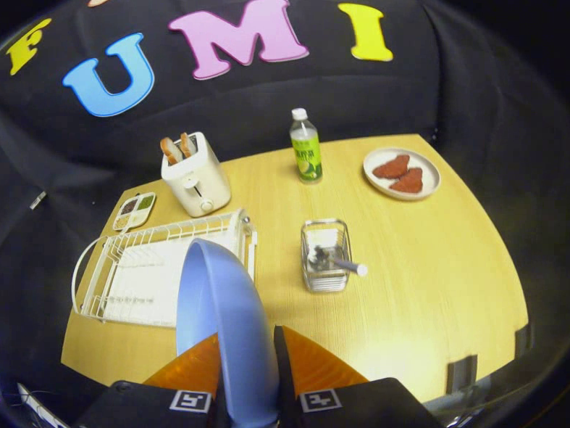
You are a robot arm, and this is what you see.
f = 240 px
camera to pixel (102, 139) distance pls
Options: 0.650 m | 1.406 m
0.650 m

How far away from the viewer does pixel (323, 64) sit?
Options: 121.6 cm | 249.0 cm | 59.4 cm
59.4 cm

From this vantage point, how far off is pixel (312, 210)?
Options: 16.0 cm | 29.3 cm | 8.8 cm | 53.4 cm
53.4 cm

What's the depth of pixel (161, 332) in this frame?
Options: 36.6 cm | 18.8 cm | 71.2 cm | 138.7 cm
36.6 cm

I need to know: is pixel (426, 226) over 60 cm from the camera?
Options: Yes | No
No

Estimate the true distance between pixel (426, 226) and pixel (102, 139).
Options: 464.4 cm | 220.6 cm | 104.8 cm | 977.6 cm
104.8 cm

